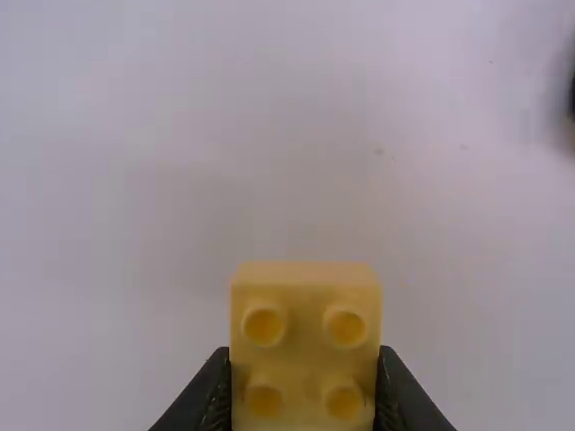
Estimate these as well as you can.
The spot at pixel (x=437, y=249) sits 13.8 centimetres from the camera.
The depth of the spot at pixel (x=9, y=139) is 16.1 centimetres.
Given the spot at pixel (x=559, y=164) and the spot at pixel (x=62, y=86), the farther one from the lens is the spot at pixel (x=62, y=86).
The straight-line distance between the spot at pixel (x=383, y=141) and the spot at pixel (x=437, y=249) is 4.3 centimetres.
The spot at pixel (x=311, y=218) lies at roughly 14.4 centimetres from the camera.
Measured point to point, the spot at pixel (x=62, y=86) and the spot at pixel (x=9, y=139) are 3.4 centimetres apart.
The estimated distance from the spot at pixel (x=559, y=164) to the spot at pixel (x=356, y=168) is 6.4 centimetres.
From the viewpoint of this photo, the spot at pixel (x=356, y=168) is 13.7 centimetres away.
